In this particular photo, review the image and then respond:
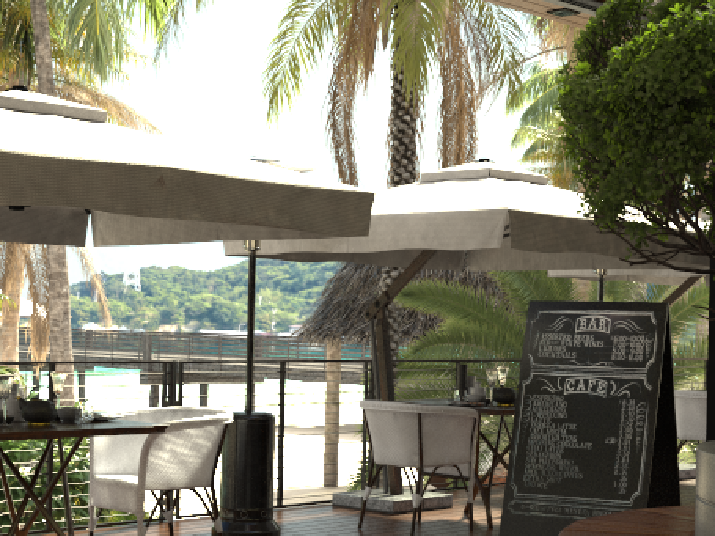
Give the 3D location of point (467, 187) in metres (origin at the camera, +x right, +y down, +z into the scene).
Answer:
(0.66, -0.48, 8.37)

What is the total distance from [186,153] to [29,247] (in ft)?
70.9

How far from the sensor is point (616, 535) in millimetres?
4872

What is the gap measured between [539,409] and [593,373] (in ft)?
1.11

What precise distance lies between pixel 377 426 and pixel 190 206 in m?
2.82

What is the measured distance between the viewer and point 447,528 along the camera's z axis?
27.8 feet

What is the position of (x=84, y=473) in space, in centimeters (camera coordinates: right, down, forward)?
(-258, 195, 1318)

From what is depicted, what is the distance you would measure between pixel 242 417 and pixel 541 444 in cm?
174

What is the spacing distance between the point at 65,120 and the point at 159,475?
5.79 ft

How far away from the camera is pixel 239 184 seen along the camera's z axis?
6.04 m

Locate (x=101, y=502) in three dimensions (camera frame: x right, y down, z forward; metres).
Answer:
(-1.27, 1.17, 6.94)

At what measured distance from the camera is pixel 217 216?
235 inches

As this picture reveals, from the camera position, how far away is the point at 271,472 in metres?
7.92

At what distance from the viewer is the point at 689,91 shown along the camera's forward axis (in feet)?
12.2

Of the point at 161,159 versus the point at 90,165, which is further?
the point at 161,159

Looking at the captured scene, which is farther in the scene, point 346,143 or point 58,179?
point 346,143

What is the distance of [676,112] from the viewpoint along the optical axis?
3768mm

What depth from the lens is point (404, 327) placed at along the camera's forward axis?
80.9ft

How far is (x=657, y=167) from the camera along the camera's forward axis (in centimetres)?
390

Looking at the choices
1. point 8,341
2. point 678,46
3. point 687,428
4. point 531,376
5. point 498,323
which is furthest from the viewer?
point 8,341

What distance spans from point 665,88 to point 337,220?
2.88 meters

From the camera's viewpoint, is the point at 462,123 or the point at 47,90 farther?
the point at 47,90

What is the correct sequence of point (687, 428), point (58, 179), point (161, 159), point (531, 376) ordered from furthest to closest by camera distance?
point (687, 428) → point (531, 376) → point (161, 159) → point (58, 179)
